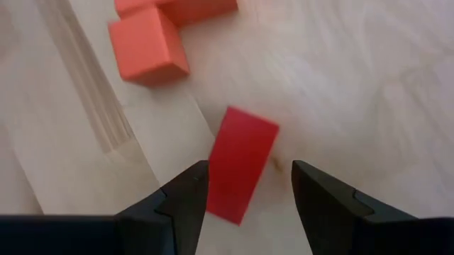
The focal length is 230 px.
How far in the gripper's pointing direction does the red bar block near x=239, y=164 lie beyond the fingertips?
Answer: 13 mm.
